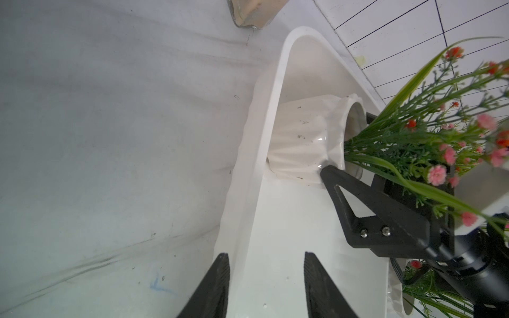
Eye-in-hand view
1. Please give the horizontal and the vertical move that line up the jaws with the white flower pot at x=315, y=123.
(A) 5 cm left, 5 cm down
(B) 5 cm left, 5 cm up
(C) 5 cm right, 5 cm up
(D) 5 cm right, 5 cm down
C
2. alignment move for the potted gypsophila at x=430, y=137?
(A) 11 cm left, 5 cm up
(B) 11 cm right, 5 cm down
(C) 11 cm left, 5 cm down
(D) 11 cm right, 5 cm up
D
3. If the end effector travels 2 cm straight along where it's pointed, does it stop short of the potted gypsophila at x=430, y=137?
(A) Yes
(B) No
A
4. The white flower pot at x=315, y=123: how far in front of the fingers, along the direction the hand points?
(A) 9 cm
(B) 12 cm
A
